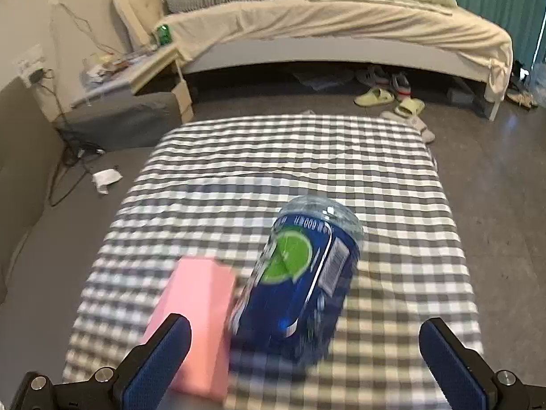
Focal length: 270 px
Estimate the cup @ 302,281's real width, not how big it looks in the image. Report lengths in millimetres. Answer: Close to 62mm.
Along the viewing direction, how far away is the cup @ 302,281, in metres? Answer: Roughly 0.159m from the viewpoint.
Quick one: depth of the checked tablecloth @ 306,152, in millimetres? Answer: That's 322mm.
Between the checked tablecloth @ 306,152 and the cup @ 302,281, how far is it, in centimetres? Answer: The distance is about 20.7cm.
